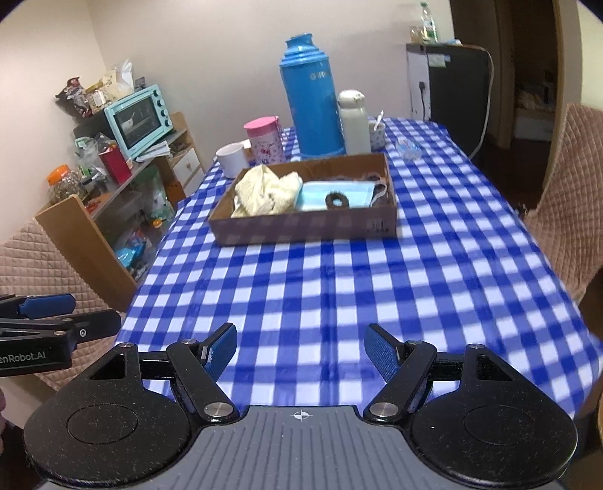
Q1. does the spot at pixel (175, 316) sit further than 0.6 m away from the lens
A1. No.

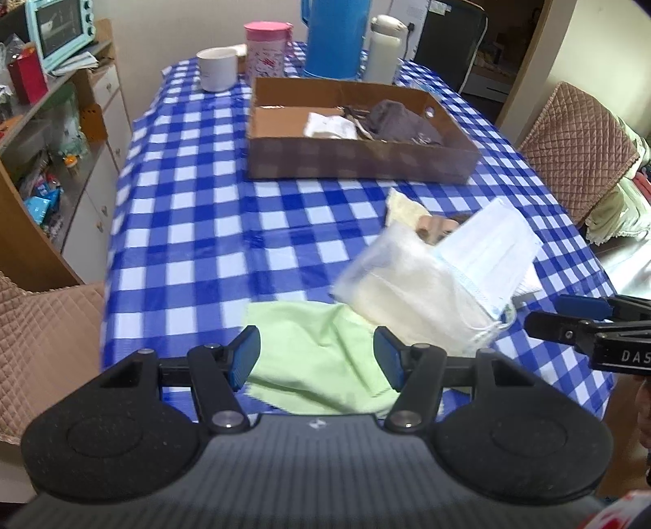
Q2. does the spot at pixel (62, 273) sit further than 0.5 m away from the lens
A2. Yes.

